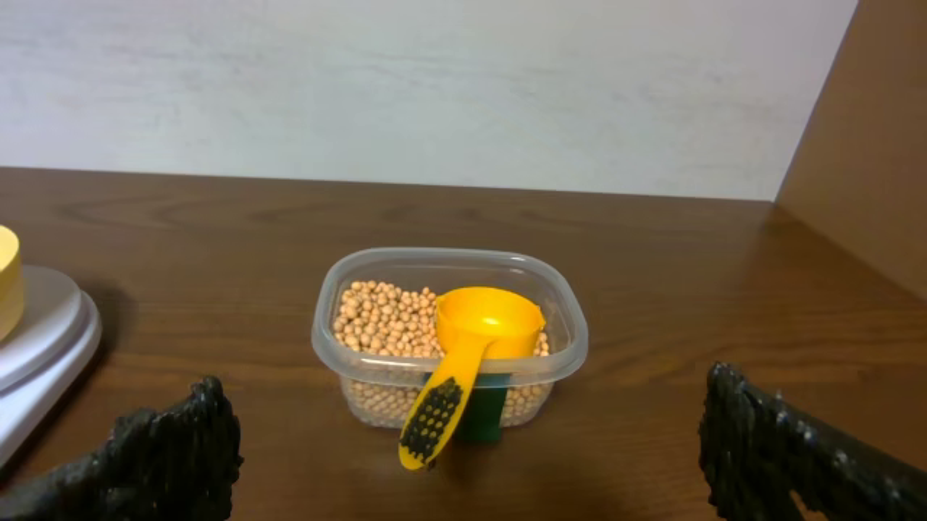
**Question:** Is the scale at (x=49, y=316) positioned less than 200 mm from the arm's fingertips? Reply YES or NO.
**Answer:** NO

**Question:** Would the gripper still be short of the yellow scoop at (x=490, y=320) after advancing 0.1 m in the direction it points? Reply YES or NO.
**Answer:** YES

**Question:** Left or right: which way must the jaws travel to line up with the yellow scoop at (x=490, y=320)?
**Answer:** Right, no doubt.

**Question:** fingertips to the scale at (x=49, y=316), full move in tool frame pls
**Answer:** In the end effector's own frame, reaching the scale at (x=49, y=316) takes a move of 257 mm left, 83 mm down and 176 mm forward.

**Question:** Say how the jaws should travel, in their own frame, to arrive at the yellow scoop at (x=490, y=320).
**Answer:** Move the gripper 19 mm right, 90 mm down and 186 mm forward.

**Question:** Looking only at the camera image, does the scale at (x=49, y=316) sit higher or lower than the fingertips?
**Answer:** In the camera image, the scale at (x=49, y=316) appears higher than the fingertips.

